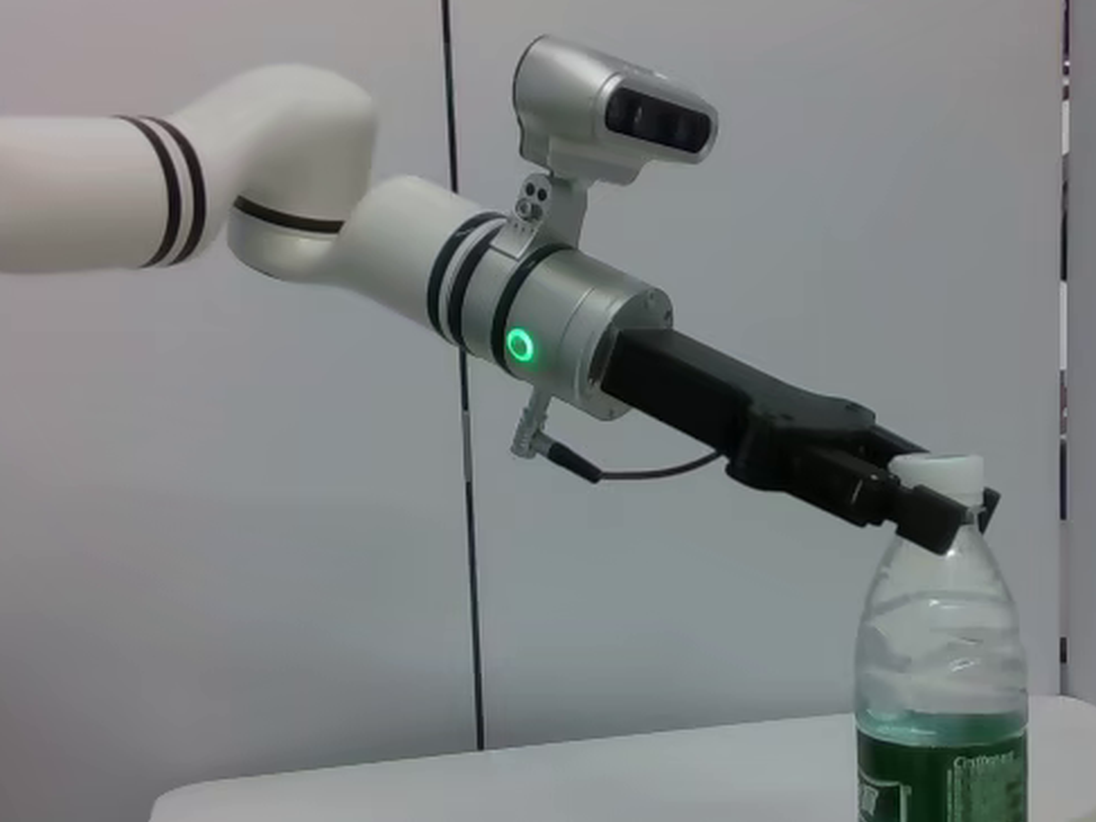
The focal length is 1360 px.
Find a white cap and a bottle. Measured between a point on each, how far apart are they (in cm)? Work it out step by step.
White cap: pixel (957, 476), depth ≈ 47.9 cm
Bottle: pixel (941, 678), depth ≈ 46.8 cm
Offset across the image ≈ 7.0 cm
Depth offset = 47.9 - 46.8 = 1.1 cm
Straight-line distance = √(offset across the image² + depth offset²) = √(7.0² + 1.1²) = 7.1 cm
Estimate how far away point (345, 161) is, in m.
0.569
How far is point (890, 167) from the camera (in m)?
0.888
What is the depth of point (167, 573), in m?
0.830
